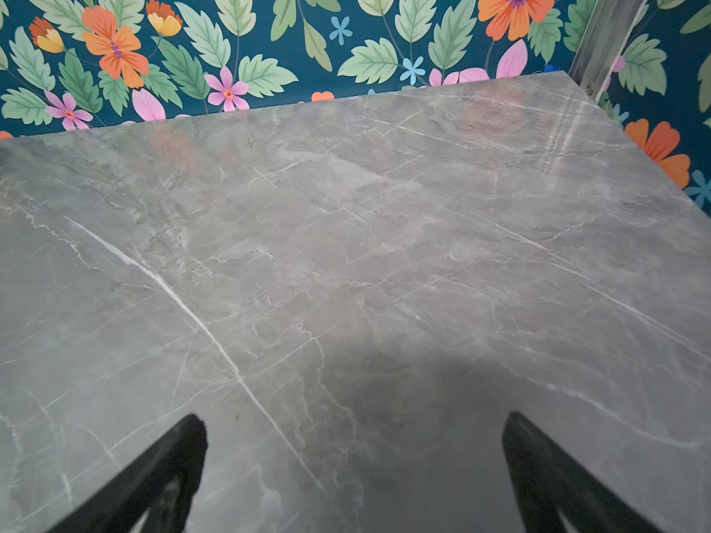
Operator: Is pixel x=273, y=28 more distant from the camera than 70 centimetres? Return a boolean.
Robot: False
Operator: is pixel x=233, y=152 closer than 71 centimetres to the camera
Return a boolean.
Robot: True
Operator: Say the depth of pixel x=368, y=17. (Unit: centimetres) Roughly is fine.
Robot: Roughly 33 centimetres.
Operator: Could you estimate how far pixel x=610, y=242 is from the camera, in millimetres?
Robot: Estimated at 215 millimetres.
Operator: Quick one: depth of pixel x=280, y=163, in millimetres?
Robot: Close to 312 millimetres.
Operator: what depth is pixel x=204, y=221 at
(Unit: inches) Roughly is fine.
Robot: Pixel x=204, y=221 sits about 11 inches away.
